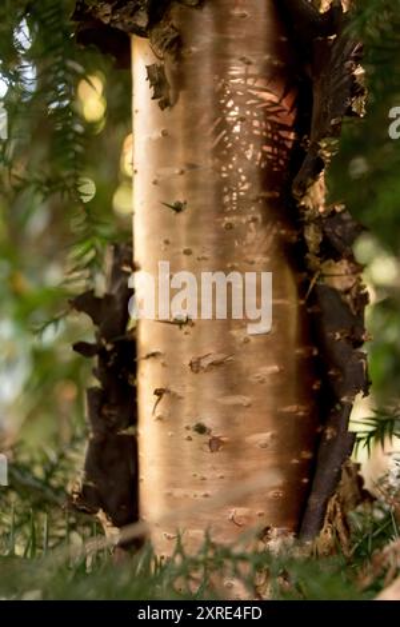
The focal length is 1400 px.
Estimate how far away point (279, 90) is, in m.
1.17
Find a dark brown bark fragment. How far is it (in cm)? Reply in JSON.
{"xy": [111, 399], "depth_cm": 121.4}
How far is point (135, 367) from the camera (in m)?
1.22
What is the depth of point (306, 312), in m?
1.16
